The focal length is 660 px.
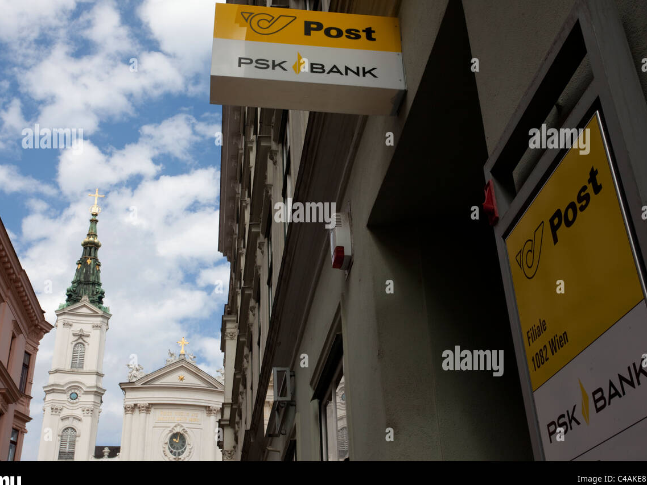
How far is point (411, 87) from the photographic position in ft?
15.0

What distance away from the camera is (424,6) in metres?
4.30

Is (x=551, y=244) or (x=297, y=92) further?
(x=297, y=92)

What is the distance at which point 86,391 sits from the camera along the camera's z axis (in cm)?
7737

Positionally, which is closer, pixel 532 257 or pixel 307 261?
pixel 532 257

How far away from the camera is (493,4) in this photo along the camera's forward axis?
3160 millimetres

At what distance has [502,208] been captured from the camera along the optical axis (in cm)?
298

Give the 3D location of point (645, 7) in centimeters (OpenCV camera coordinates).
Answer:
(99, -73, 206)

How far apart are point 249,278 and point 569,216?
51.9ft

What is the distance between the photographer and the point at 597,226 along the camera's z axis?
7.00 ft

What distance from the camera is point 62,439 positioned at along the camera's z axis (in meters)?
74.3

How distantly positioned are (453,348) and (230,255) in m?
25.9

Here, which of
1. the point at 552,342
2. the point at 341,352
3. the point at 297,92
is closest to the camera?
the point at 552,342

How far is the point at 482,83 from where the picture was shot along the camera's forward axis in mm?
3302

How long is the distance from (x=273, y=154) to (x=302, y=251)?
4796 millimetres

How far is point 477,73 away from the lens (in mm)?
3375

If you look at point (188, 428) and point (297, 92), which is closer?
point (297, 92)

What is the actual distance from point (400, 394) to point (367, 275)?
1153 mm

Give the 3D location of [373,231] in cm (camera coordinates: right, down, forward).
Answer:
(43, -10, 581)

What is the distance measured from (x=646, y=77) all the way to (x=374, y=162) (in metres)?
3.67

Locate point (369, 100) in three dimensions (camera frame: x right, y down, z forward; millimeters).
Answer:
(333, -1028, 4769)

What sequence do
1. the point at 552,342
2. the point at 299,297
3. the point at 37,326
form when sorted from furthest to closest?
the point at 37,326
the point at 299,297
the point at 552,342

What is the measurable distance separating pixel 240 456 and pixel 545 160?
19.6m
